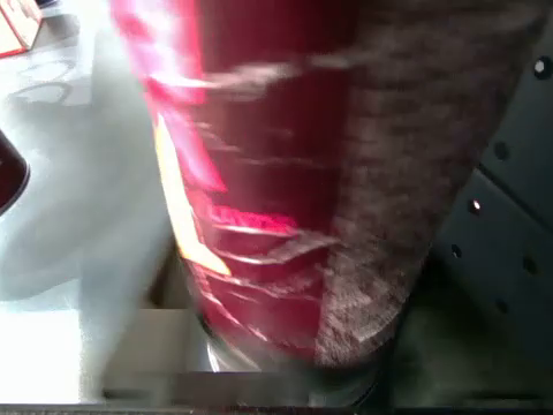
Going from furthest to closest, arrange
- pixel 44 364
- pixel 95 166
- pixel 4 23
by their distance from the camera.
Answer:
pixel 4 23 > pixel 95 166 > pixel 44 364

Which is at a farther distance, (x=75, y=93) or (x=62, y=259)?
(x=75, y=93)

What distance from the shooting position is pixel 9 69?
348 millimetres

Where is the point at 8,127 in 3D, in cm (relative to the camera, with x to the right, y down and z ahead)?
(-20.3, -6.1, 28.0)

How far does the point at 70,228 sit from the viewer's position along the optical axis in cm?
20.6

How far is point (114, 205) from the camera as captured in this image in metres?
0.217

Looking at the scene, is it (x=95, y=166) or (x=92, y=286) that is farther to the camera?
(x=95, y=166)

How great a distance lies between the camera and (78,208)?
21.7cm

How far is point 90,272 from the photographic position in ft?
0.606

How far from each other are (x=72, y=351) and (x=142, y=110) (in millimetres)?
194

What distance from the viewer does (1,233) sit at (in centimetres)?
20.5

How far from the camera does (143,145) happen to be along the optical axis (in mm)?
261

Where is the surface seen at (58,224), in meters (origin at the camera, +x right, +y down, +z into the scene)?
(-0.122, 0.009, 0.208)

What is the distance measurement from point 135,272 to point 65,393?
0.058m

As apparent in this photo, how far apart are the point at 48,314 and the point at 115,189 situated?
8.3 cm

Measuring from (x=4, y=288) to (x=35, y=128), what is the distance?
148mm

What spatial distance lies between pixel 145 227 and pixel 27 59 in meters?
0.284

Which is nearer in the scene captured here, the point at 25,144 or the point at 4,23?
the point at 25,144

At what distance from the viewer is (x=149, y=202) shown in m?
0.219

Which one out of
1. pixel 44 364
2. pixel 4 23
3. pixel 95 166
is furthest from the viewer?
pixel 4 23

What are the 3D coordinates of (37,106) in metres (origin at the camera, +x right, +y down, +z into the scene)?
(-0.194, -0.082, 0.300)

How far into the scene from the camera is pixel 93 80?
332 millimetres

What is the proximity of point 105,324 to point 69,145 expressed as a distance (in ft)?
0.501
